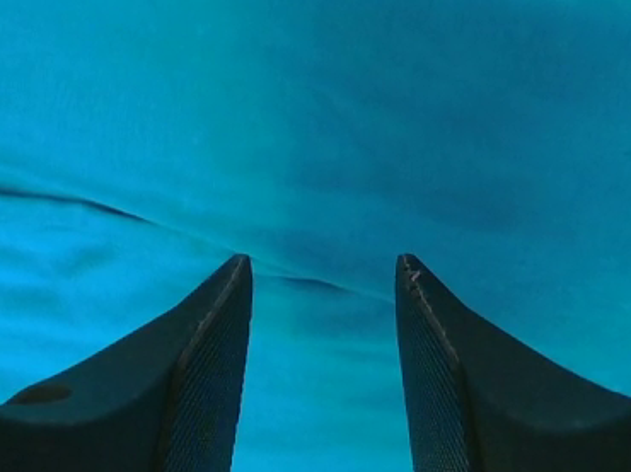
Q1. Need the farther of pixel 179,242 and pixel 210,75 from the camera.
A1. pixel 179,242

Q2. Please tell me whether pixel 258,11 or pixel 156,161 is farther from the camera.
A2. pixel 156,161

Q3. How far is pixel 258,11 from pixel 179,242 in m?
A3. about 0.075m

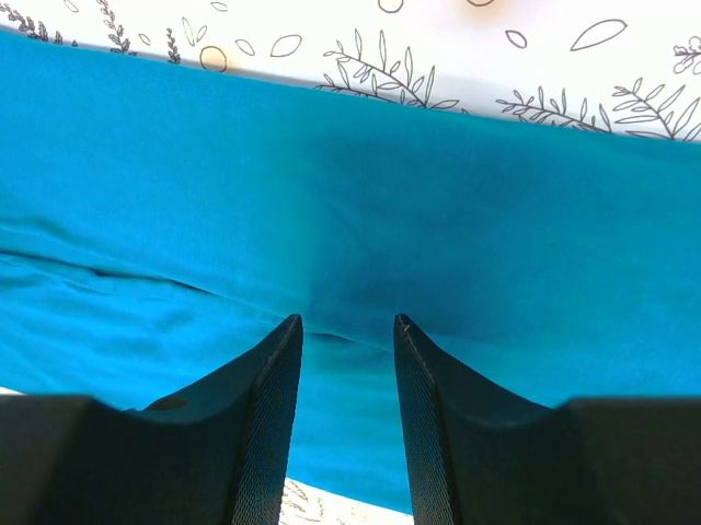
Q4. Need the farther of pixel 137,236 and pixel 266,421 from the camera.
A4. pixel 137,236

Q5. Please tell me whether pixel 541,100 or pixel 532,426 is farther from the camera.
A5. pixel 541,100

Q6. How far is pixel 45,281 from pixel 541,100 in m?
A6. about 0.224m

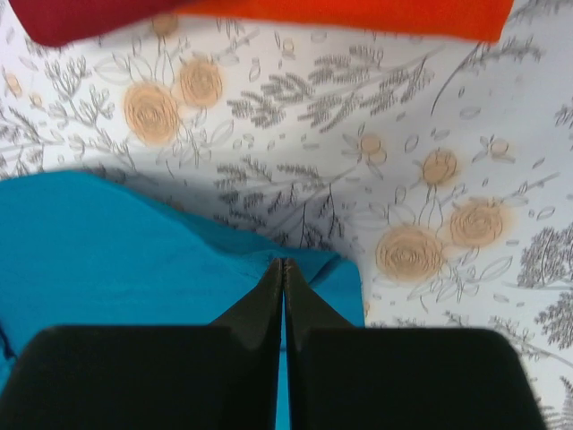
Q7. Need the farther of pixel 388,246 and pixel 38,188 from the camera.
A7. pixel 38,188

Q8. Please tell me whether pixel 443,32 or pixel 286,199 is farther from the camera.
A8. pixel 286,199

Q9. How far is pixel 58,106 from pixel 388,246 in m?
A9. about 0.237m

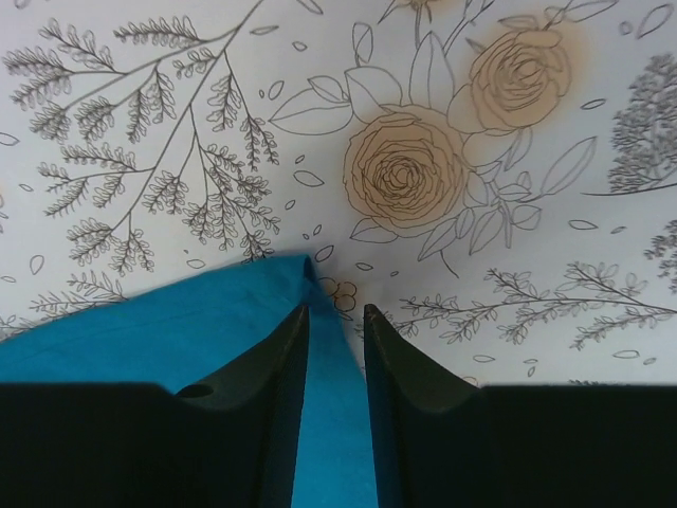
Q10. Need the farther of pixel 21,165 and pixel 437,98 from the camera.
A10. pixel 21,165

Q11. Please tell me whether pixel 321,362 or pixel 92,89 is farther from the camera.
A11. pixel 321,362

Q12. How far is pixel 437,98 from pixel 21,165 in m?
A12. about 0.144m

